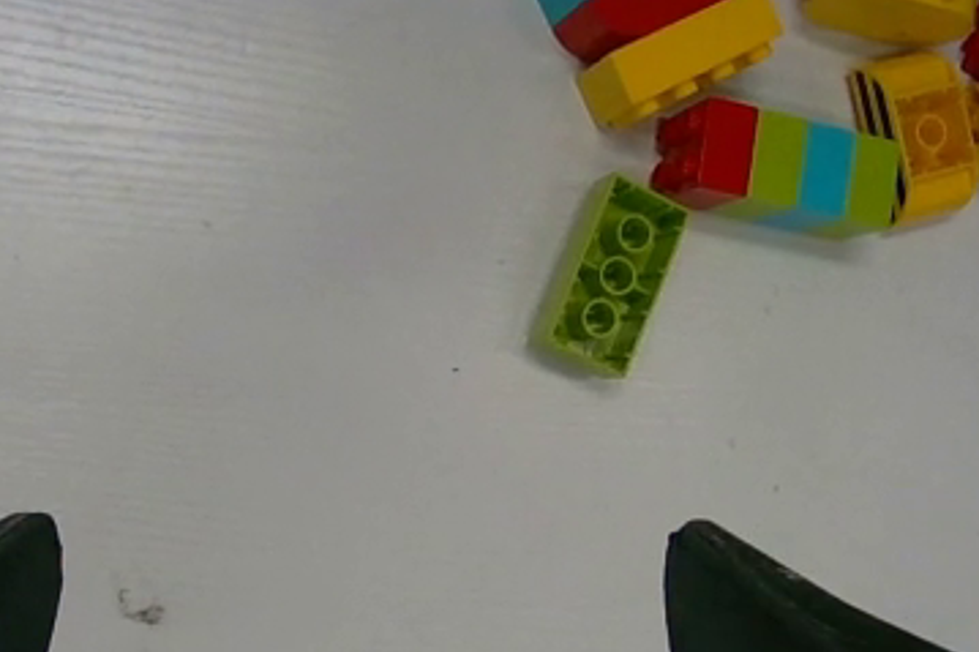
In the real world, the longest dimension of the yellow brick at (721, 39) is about 7.0 cm.
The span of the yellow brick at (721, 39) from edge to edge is 2.3 cm.
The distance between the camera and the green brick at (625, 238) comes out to 37.2 cm.
